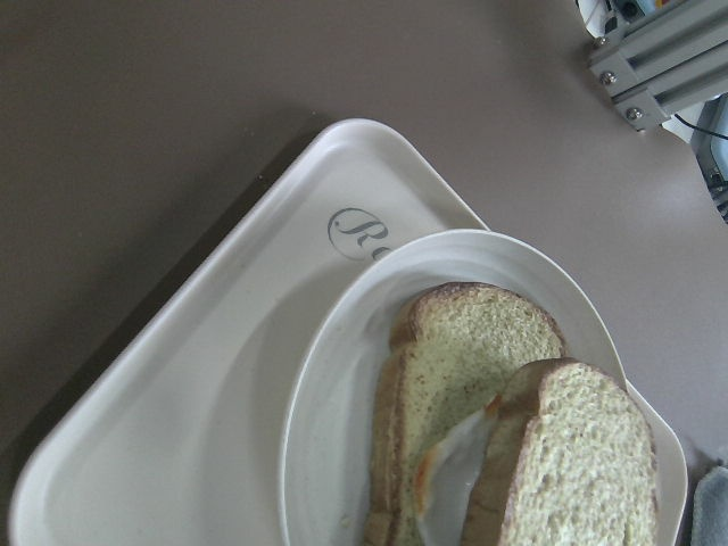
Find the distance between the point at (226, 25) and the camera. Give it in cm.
22.0
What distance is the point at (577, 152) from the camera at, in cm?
33.6
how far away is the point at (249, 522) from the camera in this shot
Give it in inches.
7.2
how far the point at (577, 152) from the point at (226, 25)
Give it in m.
0.226
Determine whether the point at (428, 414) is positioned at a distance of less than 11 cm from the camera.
no
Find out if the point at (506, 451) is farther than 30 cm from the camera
no
